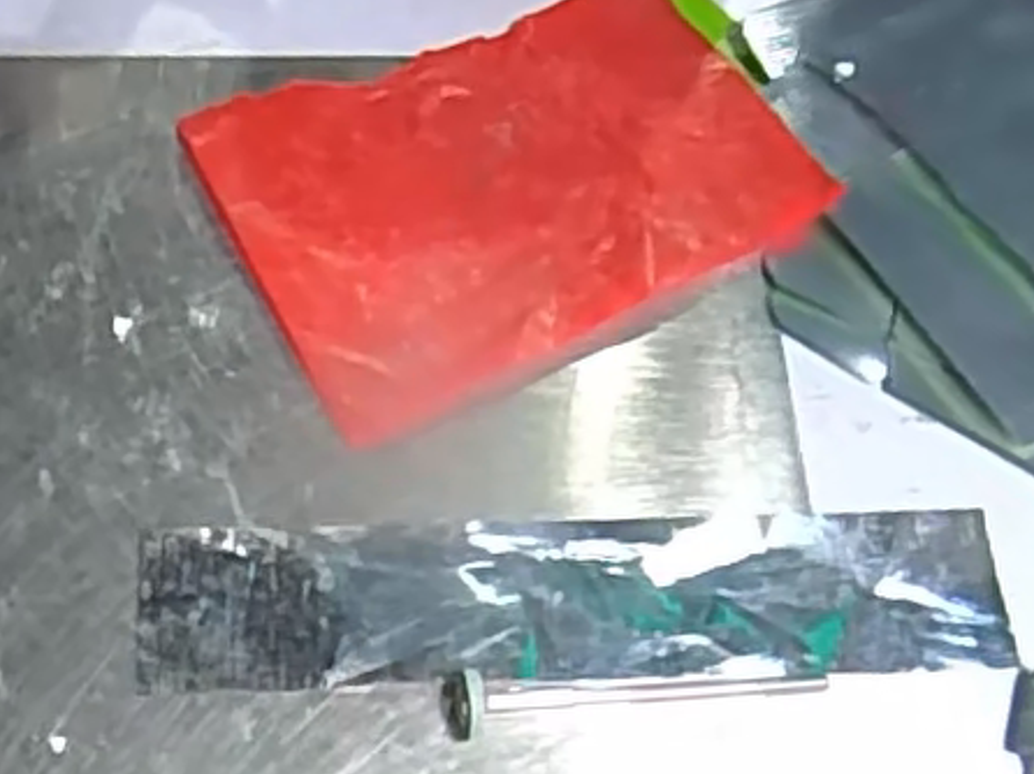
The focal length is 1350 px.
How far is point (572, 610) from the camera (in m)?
0.17
